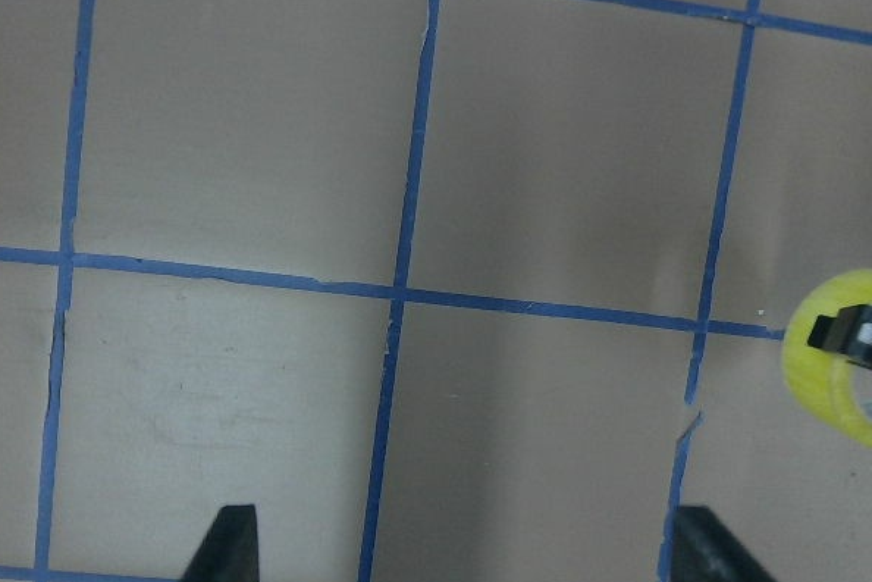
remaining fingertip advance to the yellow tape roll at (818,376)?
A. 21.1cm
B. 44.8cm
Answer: A.
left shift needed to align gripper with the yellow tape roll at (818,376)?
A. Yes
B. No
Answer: B.
